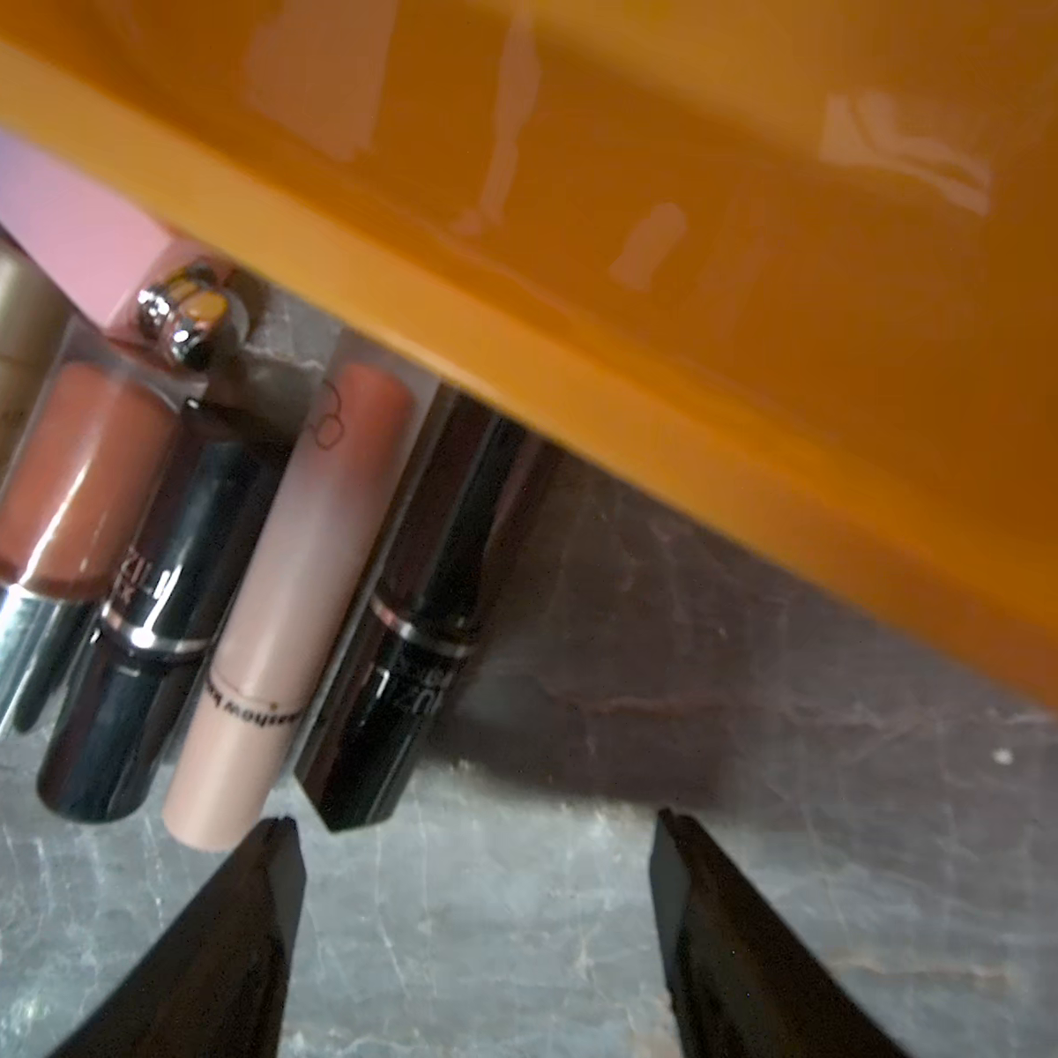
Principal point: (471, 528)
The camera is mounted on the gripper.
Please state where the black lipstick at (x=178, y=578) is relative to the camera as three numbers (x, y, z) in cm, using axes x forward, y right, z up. [10.3, -5.0, -1.0]
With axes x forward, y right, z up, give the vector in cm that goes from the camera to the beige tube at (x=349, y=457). [9.8, -2.0, 0.9]
